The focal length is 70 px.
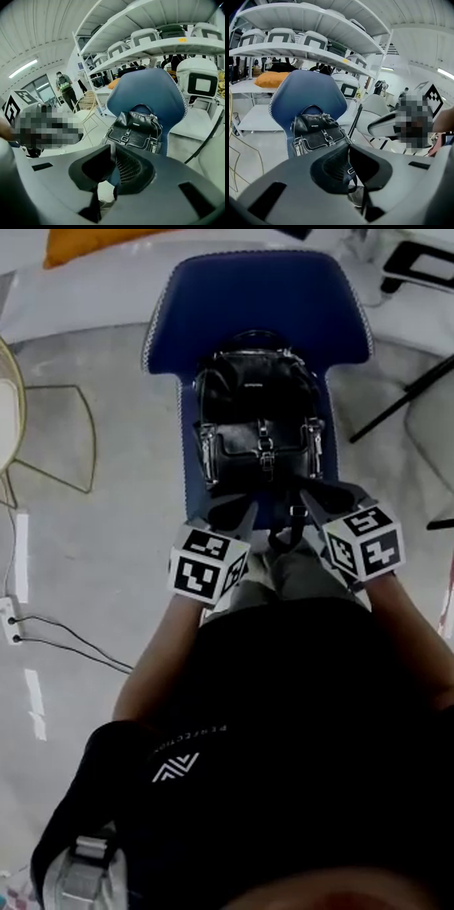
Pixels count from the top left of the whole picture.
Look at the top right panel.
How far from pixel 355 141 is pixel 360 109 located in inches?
24.49

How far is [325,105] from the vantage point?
443 millimetres

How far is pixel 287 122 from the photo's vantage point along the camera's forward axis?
0.323 metres

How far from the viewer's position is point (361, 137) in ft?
3.747

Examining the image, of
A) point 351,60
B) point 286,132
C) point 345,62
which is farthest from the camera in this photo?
point 351,60

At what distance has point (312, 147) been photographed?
0.683 ft

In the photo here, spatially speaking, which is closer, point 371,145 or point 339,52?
point 339,52

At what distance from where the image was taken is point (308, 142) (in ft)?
0.716

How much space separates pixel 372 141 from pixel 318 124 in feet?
3.711

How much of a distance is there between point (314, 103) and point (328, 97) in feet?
0.322

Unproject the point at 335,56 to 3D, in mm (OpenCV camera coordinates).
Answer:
(-65, -547, 530)

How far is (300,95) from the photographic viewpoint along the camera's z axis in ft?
1.068

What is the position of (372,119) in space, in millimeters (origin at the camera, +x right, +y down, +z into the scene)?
(364, 86, 728)

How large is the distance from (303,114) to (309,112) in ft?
0.130

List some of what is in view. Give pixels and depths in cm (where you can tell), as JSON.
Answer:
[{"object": "thin dark strap", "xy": [352, 173]}, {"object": "chair", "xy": [308, 87], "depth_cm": 34.6}, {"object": "bag", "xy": [316, 132], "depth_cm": 26.7}]

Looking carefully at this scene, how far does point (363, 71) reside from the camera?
0.747 meters

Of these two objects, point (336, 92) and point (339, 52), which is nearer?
point (336, 92)

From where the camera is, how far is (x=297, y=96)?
0.316 meters
